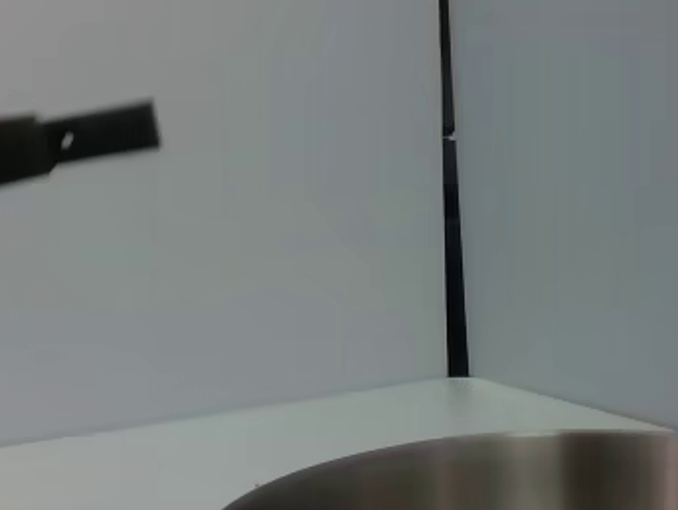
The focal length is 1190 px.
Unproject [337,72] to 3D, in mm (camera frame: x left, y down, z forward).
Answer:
(1, -145, 951)

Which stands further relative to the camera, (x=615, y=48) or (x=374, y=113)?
(x=374, y=113)

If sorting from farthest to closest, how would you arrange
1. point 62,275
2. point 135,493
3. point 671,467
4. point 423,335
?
1. point 423,335
2. point 62,275
3. point 135,493
4. point 671,467

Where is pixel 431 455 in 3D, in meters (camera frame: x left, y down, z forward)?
(-0.034, 0.074, 0.439)

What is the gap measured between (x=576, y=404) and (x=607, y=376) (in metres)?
0.048

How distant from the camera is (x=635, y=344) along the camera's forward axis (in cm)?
83.3

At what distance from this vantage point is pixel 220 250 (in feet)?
3.022

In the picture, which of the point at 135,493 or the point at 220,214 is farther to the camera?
the point at 220,214

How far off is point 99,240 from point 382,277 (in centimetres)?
23.9

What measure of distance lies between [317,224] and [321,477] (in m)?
0.549

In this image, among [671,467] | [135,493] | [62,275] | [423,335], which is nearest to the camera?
[671,467]

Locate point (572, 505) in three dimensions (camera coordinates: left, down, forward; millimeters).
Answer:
(-85, 91, 433)

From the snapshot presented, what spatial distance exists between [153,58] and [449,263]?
0.305 m

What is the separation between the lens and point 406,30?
3.199 feet

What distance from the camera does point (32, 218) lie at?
0.854 meters

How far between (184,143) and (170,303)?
0.397ft

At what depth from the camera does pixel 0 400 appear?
2.806 feet

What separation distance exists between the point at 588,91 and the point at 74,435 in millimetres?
447

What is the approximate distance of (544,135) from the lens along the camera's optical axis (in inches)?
35.25

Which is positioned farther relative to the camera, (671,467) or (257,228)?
(257,228)

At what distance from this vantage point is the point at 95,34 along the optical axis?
0.862m

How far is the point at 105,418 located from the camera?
89.3 centimetres

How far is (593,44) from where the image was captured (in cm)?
83.5
